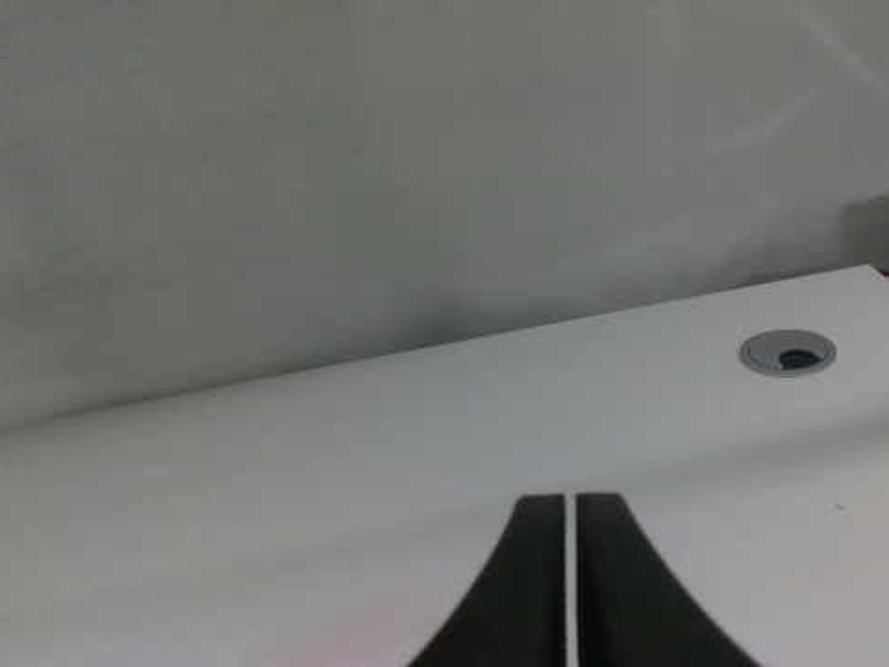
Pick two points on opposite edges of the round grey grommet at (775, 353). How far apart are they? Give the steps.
True size ~ 5.7 cm
Edges: (739, 353), (836, 353)
Size in pixels = 836 - 739 = 97 px
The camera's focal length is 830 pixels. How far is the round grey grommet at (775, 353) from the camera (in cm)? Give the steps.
Distance from the camera = focal length * true size / size in pixels = 830 * 5.7 / 97 = 48.8 cm
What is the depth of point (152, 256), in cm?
54.0
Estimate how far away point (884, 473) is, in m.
0.41
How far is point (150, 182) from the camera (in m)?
0.52
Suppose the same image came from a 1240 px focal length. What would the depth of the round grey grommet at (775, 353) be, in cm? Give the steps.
Distance from the camera = focal length * true size / size in pixels = 1240 * 5.7 / 97 = 72.9 cm
